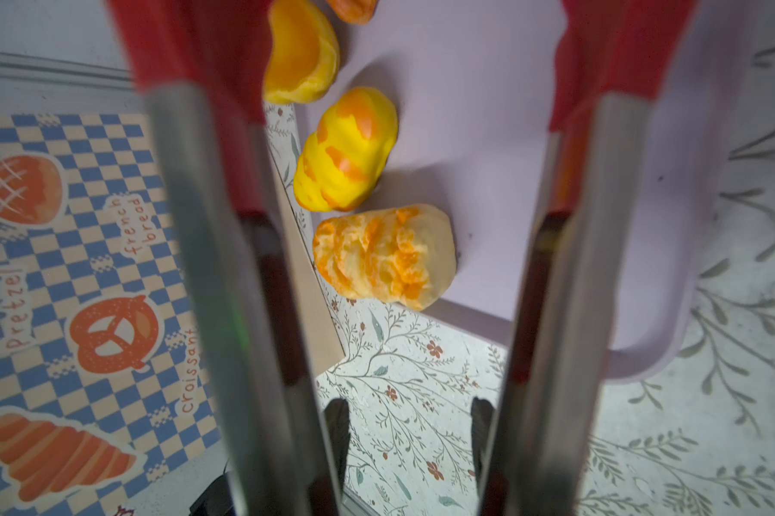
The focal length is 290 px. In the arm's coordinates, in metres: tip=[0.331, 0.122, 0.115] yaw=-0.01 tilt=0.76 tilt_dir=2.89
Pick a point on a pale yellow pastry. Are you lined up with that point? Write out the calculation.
Pale yellow pastry: pixel (383, 253)
Spot straight below the gripper: (526, 303)
Gap right in the image ≈ -0.067 m
Gap up in the image ≈ 0.025 m
Image right, in the arm's axes = (cos(yaw), sin(yaw)) = (cos(-0.01), sin(-0.01)) = (1.000, -0.010)
Image up, in the arm's axes = (-sin(yaw), cos(yaw)) = (0.010, 1.000)
Move = gap right * image right + gap up * image up = -0.067 * (1.000, -0.010) + 0.025 * (0.010, 1.000) = (-0.067, 0.026) m
Goal = tip + move = (0.331, 0.122) + (-0.067, 0.026) = (0.264, 0.148) m
Length of the move = sqrt((-0.067)^2 + 0.026^2) = 0.072 m
Lined up (within 0.02 m)? 0.072 >= 0.02, so no
